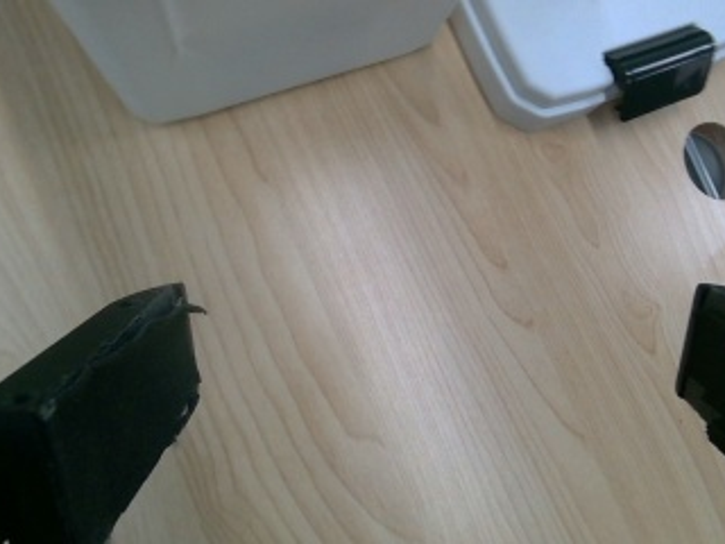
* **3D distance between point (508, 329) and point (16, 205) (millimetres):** 229
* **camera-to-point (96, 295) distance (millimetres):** 217
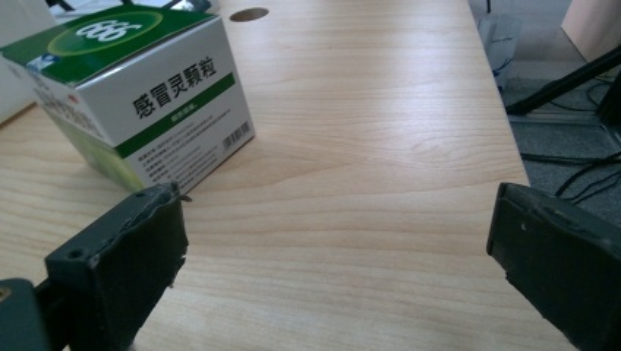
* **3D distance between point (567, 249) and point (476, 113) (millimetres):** 149
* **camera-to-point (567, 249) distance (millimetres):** 65
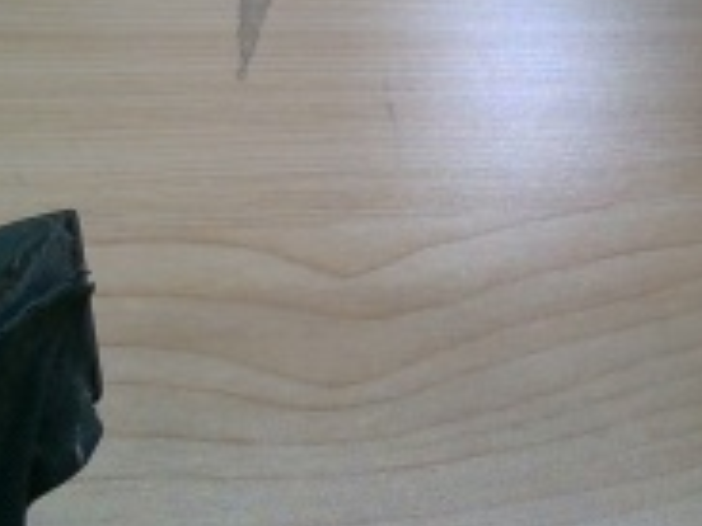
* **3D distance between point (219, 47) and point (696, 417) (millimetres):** 175
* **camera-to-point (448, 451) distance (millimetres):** 166
